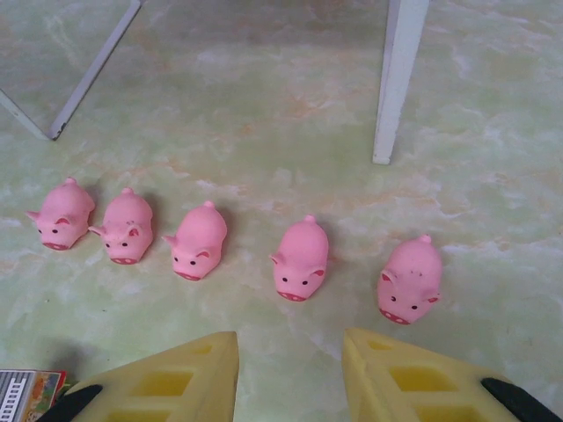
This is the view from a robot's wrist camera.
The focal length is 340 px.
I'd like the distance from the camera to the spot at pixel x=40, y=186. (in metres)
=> About 0.275 metres.
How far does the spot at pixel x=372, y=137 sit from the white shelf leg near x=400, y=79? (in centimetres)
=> Estimated: 8.6 centimetres.
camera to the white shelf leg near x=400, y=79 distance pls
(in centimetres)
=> 17.8 centimetres from the camera.
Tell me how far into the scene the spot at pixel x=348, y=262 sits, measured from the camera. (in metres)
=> Around 0.218 metres.
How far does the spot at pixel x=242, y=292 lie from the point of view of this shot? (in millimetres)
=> The camera is 216 millimetres from the spot at pixel x=242, y=292.
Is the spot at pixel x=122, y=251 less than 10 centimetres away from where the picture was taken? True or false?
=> False
